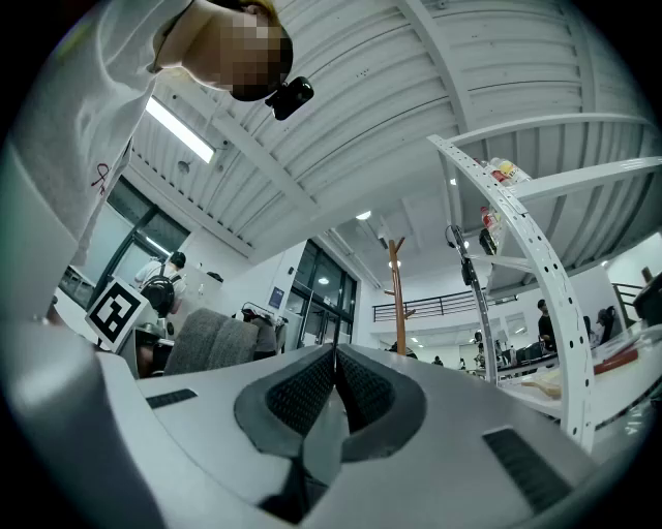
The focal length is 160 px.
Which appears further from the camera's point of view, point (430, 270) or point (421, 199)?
point (430, 270)

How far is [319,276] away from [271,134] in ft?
13.718

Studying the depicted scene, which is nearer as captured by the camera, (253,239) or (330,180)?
(330,180)

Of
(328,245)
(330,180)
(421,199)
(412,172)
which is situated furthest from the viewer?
(328,245)

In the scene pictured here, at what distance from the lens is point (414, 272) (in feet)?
21.136

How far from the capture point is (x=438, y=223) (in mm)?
4468

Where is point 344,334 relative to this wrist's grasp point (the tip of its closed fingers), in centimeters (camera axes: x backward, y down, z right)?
(-532.2, 245.8, 42.4)

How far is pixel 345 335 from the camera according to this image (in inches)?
213.98

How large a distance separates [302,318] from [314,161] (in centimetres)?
387.1

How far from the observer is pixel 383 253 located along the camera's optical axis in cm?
602.5

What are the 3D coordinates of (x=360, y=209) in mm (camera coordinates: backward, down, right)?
(-1732, -660, 312)

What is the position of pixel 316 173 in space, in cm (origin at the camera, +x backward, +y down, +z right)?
(-168.1, -110.5, -20.8)

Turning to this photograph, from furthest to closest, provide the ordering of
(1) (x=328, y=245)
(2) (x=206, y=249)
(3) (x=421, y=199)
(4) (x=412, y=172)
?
(1) (x=328, y=245), (3) (x=421, y=199), (2) (x=206, y=249), (4) (x=412, y=172)

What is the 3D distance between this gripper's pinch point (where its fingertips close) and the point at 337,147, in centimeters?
183.6

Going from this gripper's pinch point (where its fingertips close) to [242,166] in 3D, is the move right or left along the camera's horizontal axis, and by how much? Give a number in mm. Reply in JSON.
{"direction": "left", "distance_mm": 1186}

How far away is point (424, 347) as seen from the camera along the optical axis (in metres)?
5.857

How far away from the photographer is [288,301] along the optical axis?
4.025 meters

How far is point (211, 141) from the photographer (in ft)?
4.362

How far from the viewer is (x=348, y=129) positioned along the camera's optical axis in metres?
1.241

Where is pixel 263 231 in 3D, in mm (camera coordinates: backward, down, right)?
(-2687, -627, -1294)

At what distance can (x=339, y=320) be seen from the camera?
5366 mm

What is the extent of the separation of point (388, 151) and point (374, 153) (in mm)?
142

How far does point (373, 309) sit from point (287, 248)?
5514mm

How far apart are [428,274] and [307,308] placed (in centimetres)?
517.3

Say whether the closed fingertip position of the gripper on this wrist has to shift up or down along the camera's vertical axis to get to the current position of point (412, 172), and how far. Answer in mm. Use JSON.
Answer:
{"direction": "up", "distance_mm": 963}

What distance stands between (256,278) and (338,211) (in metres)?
2.392

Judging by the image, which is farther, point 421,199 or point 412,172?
point 421,199
